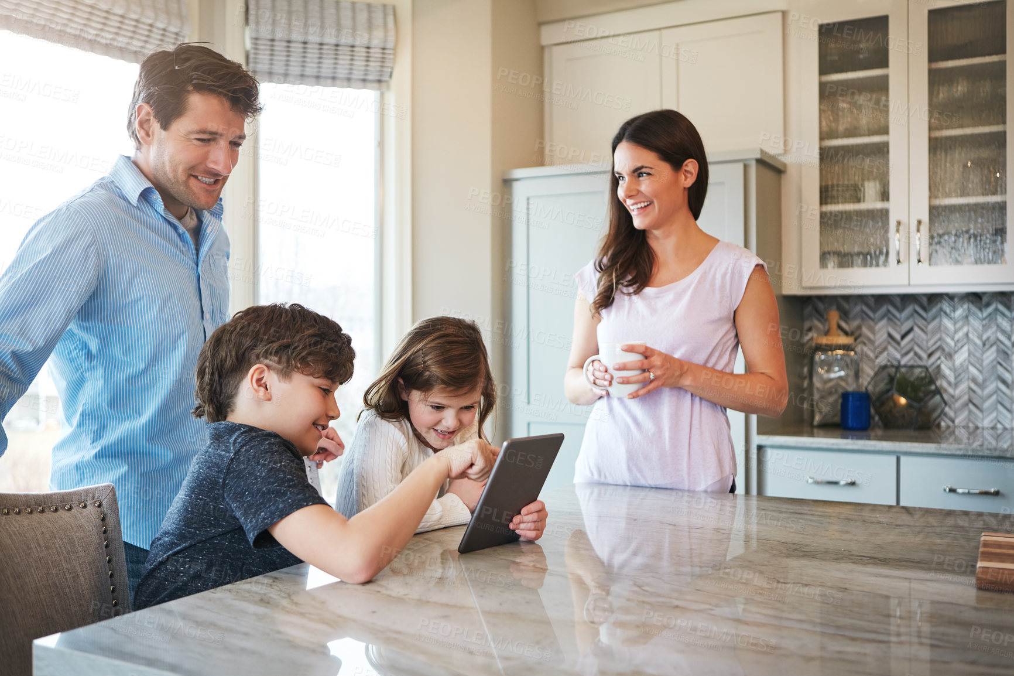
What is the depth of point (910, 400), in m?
3.193
